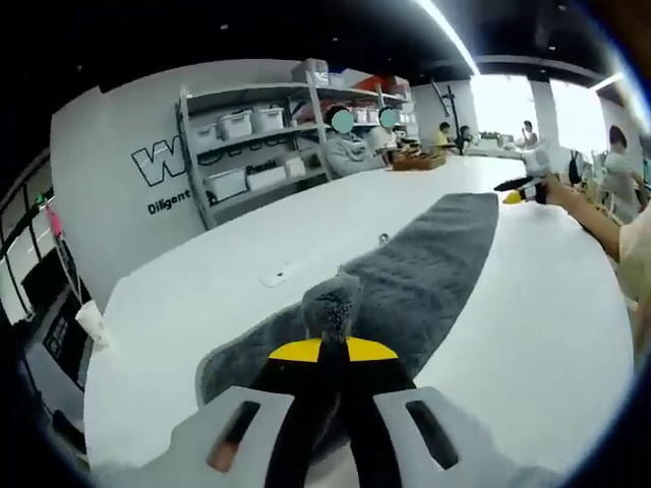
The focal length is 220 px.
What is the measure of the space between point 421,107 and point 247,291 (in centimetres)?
437.2

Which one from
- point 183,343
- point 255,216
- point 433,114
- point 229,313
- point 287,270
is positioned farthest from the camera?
point 433,114

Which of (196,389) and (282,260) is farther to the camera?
(282,260)

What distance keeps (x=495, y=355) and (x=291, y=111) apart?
213.1 cm

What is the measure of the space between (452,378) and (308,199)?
2.599ft

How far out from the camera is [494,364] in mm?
130

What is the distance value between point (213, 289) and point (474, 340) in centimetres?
34.5

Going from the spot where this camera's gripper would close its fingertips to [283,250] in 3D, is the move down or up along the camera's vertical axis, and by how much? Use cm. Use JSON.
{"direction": "up", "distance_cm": 3.8}

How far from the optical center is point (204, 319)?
225 mm

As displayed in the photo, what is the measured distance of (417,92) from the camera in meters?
3.159

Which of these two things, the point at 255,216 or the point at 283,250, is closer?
the point at 283,250

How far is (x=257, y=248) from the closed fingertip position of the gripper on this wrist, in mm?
334

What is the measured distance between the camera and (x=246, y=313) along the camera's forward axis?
0.780 feet

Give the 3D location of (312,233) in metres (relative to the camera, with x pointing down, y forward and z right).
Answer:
(-0.024, 0.479, -0.038)

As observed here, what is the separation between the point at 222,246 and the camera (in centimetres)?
44.6

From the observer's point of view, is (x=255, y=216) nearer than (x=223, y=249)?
No

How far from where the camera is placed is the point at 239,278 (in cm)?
31.7

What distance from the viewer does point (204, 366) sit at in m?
0.158

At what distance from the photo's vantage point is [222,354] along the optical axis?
0.565 feet

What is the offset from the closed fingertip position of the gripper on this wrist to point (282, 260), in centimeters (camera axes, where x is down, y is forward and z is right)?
(-2.2, 23.9, -7.9)

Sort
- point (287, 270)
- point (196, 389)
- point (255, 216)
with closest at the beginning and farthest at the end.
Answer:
point (196, 389), point (287, 270), point (255, 216)

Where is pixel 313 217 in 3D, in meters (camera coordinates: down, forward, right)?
(-0.076, 0.602, -0.045)

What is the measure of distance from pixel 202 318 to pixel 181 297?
80mm

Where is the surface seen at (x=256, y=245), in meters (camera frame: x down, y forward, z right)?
(0.003, 0.436, -0.153)

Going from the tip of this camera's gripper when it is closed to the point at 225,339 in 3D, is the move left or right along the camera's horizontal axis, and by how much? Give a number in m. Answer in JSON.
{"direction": "left", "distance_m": 0.110}

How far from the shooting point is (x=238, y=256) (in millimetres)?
390

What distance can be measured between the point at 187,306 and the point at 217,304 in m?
0.050
